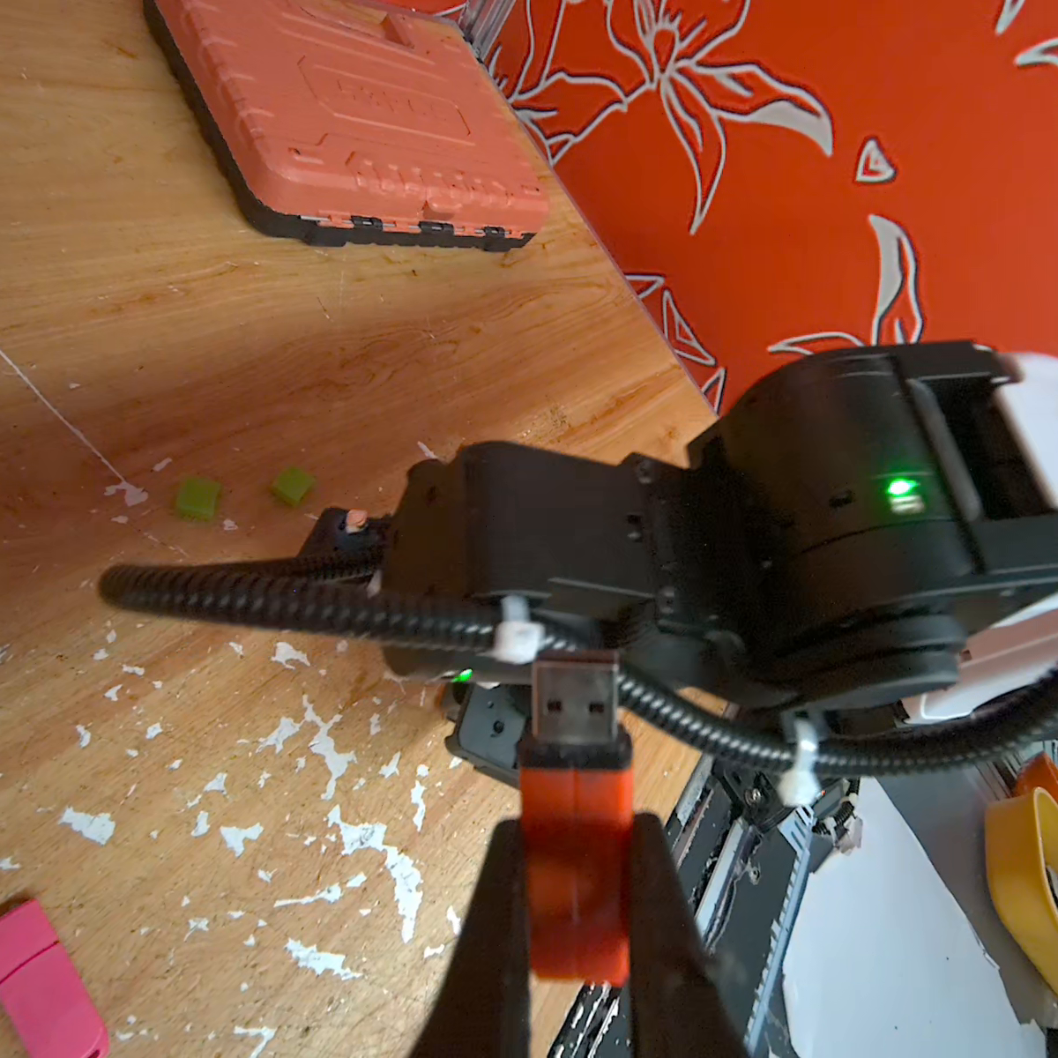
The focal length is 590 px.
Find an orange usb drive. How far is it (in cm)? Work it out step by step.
Position in the image: (577, 751)
Endpoints: (521, 821), (632, 817)
Size in the image = √((632 - 521)² + (821 - 817)²) = 111 px
Real size ≈ 1.6 cm
Distance = focal length × real size / size in the image = 590 × 1.6 / 111 = 8.5 cm
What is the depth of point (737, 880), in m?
0.44
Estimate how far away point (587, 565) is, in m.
0.15
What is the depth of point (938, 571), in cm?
14.2
